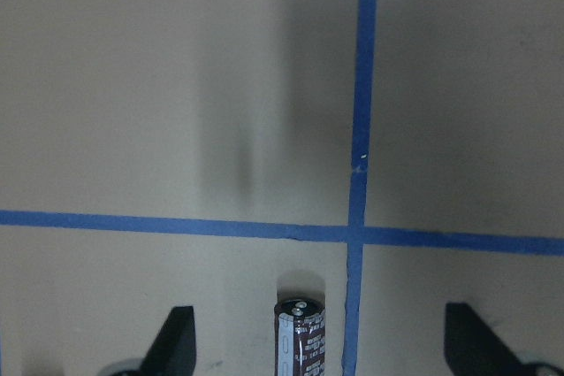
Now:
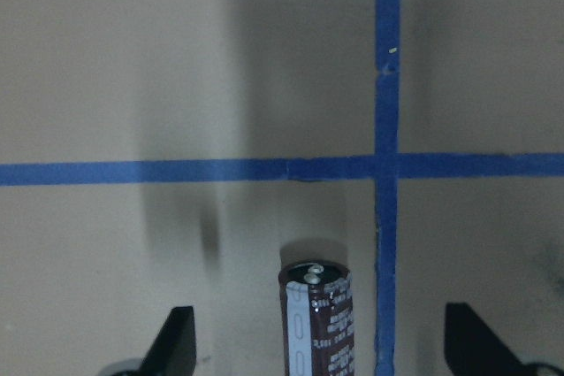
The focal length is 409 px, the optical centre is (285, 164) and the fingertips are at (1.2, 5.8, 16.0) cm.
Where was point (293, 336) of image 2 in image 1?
[281, 351]
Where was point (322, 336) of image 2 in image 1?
[301, 353]
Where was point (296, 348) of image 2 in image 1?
[283, 359]
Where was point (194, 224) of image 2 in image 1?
[218, 265]
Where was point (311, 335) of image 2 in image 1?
[293, 351]
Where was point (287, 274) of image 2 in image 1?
[280, 307]
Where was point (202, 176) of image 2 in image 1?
[226, 232]
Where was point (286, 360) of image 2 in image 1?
[276, 368]
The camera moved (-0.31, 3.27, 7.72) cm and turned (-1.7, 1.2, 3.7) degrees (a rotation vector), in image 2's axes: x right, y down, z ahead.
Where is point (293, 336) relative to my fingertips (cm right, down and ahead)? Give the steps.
Match in image 1: (281, 351)
Lens distortion: small
With the camera's turn undone = (281, 351) rotated by (1.7, -1.2, -3.7) degrees = (284, 337)
Disparity in x = 284 - 293 = -9 px, too small to triangulate
Depth by eye ≈ 16.6 cm
Right of the camera = (x - centre x) × depth / focal length = (293 - 285) × 16.6 / 409 = 0.3 cm
Down from the camera = (y - centre y) × depth / focal length = (336 - 164) × 16.6 / 409 = 7.0 cm
Offset = (right, down, depth) - fingertips = (0.3, 7.0, 16.6) - (1.2, 5.8, 16.0) = (-0.9, 1.2, 0.6) cm
Between the fingers? maybe
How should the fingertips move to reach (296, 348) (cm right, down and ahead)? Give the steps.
Match in image 1: (283, 359)
Lens distortion: small
With the camera's turn undone = (283, 359) rotated by (1.7, -1.2, -3.7) degrees = (287, 344)
Disparity in x = 287 - 296 = -9 px, too small to triangulate
Depth by eye ≈ 16.6 cm
Right of the camera = (x - centre x) × depth / focal length = (296 - 285) × 16.6 / 409 = 0.4 cm
Down from the camera = (y - centre y) × depth / focal length = (348 - 164) × 16.6 / 409 = 7.5 cm
Offset = (right, down, depth) - fingertips = (0.4, 7.5, 16.6) - (1.2, 5.8, 16.0) = (-0.8, 1.7, 0.6) cm
Between the fingers? maybe
